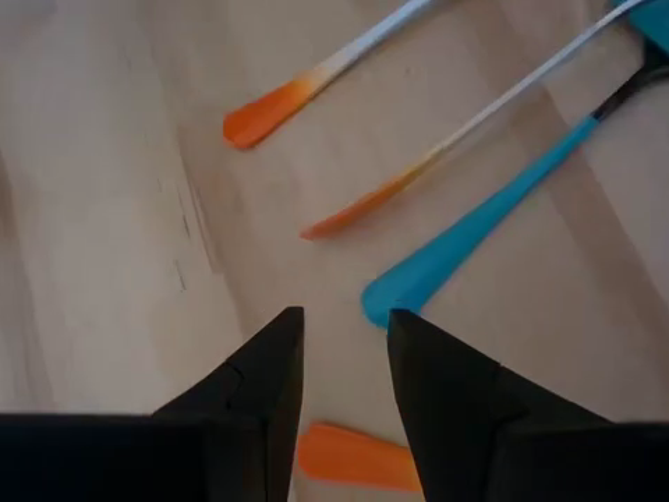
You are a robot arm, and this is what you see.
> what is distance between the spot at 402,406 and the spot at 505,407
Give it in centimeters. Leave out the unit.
3.7
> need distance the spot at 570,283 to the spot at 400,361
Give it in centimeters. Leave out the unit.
8.2
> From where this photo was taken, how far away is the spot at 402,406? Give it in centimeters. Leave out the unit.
9.6
